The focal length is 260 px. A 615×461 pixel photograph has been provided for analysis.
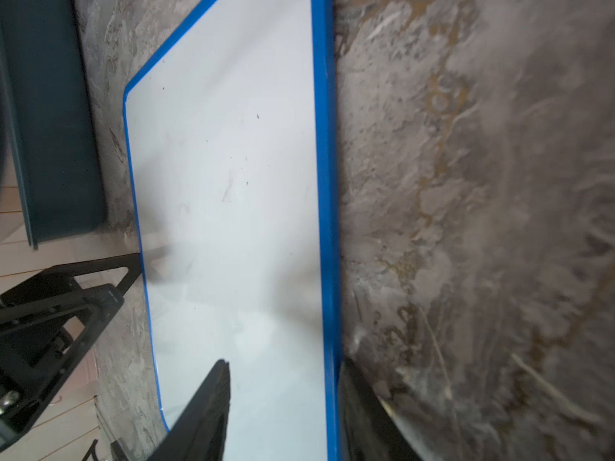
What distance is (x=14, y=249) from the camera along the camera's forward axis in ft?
1.725

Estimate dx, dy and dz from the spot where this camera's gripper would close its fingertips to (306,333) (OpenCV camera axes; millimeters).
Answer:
(7, -8, 15)

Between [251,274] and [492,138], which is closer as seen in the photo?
[492,138]

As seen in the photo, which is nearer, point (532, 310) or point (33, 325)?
point (532, 310)

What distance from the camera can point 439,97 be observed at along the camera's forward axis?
0.071 m

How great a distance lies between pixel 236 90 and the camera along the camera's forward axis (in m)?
0.114

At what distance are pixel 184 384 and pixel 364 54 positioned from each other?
24.1cm

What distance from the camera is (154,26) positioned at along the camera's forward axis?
16.0 centimetres

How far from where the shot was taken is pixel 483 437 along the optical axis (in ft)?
0.253

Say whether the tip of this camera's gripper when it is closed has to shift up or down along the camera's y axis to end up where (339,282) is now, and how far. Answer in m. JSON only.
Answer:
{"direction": "up", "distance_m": 0.031}

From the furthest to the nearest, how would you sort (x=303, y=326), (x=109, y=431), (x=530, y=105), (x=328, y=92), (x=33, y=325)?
(x=109, y=431) → (x=33, y=325) → (x=303, y=326) → (x=328, y=92) → (x=530, y=105)

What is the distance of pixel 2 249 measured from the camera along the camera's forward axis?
0.512m

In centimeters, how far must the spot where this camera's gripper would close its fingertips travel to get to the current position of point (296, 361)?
2.3

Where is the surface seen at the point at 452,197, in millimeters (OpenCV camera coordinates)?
(38, -8, 73)

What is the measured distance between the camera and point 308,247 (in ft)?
0.338

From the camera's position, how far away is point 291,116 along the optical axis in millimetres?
97

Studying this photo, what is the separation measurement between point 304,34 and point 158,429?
0.371 meters

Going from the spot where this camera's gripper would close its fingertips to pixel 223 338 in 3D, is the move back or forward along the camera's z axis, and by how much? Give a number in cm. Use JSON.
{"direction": "forward", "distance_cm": 5.9}

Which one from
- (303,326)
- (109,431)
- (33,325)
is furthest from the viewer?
(109,431)

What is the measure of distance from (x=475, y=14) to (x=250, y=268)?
113mm

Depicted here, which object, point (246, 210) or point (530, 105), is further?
point (246, 210)

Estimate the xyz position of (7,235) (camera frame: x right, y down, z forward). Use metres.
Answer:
(-0.675, 0.012, 0.520)

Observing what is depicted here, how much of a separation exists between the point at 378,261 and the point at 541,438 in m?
0.054

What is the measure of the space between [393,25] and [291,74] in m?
0.036

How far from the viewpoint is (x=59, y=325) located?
0.489 feet

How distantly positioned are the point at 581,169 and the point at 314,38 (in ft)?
0.257

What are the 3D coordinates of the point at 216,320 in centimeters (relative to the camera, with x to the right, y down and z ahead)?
(-5.7, 5.2, 15.6)
